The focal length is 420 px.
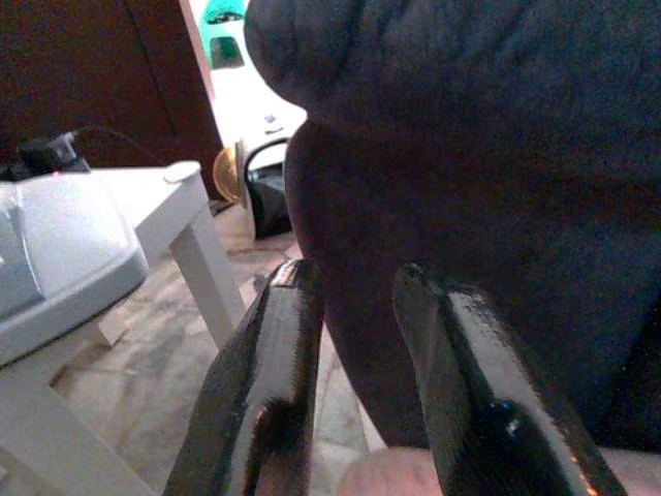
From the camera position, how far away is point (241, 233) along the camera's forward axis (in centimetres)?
106.9

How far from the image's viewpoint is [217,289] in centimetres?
64.6

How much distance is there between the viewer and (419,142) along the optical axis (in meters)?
0.19

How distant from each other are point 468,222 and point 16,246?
332 millimetres

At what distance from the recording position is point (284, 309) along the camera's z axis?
0.237ft

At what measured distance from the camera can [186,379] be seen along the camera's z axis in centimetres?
77.3

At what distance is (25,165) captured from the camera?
1.753ft

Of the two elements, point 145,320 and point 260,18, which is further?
point 145,320

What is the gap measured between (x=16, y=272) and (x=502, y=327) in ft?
1.14

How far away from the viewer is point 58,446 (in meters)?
0.38

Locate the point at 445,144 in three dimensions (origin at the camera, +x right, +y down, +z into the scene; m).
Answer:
(0.049, -0.046, 0.186)

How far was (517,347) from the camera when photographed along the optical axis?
65mm

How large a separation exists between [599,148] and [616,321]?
0.14 m

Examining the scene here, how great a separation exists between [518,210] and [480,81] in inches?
3.14

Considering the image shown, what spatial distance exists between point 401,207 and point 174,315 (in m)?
0.77

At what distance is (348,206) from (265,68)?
0.09m

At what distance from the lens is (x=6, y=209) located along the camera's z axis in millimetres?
364

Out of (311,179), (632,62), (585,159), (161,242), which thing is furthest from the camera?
(161,242)

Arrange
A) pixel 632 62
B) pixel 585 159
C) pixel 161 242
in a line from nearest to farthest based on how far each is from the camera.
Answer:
pixel 632 62, pixel 585 159, pixel 161 242

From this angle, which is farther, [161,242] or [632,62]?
[161,242]

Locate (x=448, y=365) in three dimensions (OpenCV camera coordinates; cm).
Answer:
(1.9, 1.9, 6.8)

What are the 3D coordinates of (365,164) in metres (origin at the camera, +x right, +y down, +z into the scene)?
(0.016, -0.043, 0.219)

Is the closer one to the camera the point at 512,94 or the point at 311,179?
the point at 512,94
